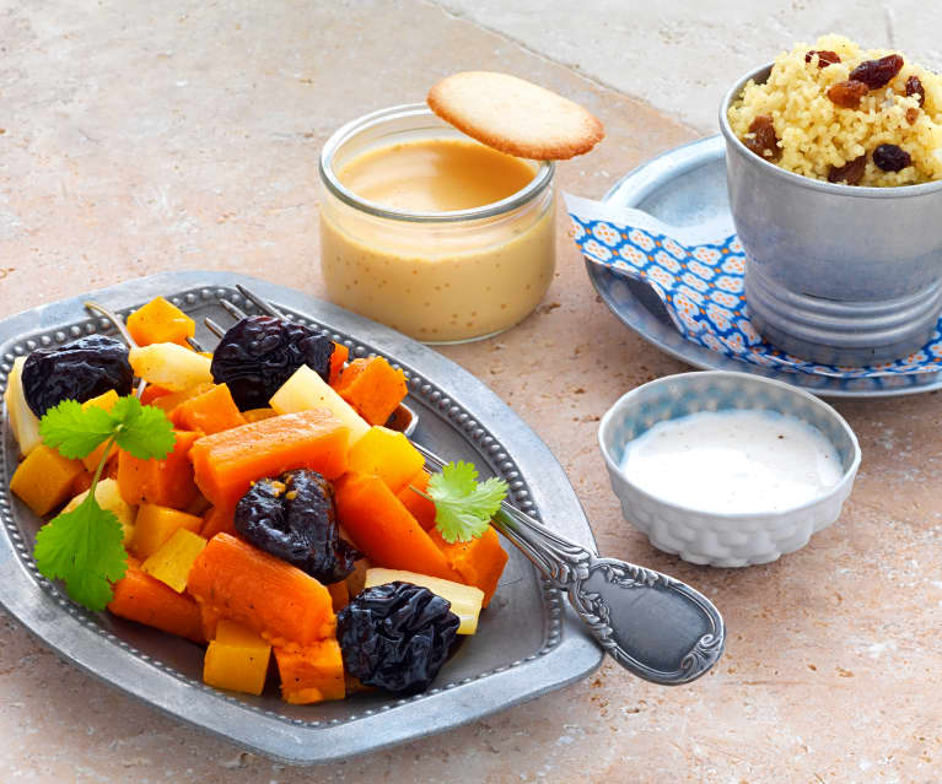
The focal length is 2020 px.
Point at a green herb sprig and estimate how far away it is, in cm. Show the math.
Location: (90, 524)
Opposite edges: (73, 600), (119, 399)
Size in pixels = sqrt((119 - 73)^2 + (600 - 399)^2) = 206 px
True size ≈ 5.9 cm
Distance = focal length * true size / size in pixels = 2020 * 5.9 / 206 = 57.9 cm
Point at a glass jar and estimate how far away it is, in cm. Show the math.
Location: (434, 247)
Opposite edges: (323, 188), (542, 296)
Size in pixels = sqrt((542 - 323)^2 + (296 - 188)^2) = 244 px
True size ≈ 8.7 cm
Distance = focal length * true size / size in pixels = 2020 * 8.7 / 244 = 72.0 cm
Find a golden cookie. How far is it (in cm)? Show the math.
Location: (515, 115)
Opposite edges: (429, 91), (599, 140)
Size in pixels = sqrt((599 - 429)^2 + (140 - 91)^2) = 177 px
True size ≈ 6.4 cm
Distance = focal length * true size / size in pixels = 2020 * 6.4 / 177 = 73.0 cm
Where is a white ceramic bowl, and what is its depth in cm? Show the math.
Location: (711, 525)
Opposite edges: (598, 434), (841, 501)
Size in pixels = sqrt((841 - 598)^2 + (501 - 434)^2) = 252 px
True size ≈ 7.6 cm
Distance = focal length * true size / size in pixels = 2020 * 7.6 / 252 = 60.9 cm
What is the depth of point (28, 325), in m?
0.674
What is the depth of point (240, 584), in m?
0.557
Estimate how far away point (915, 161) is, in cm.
64.6
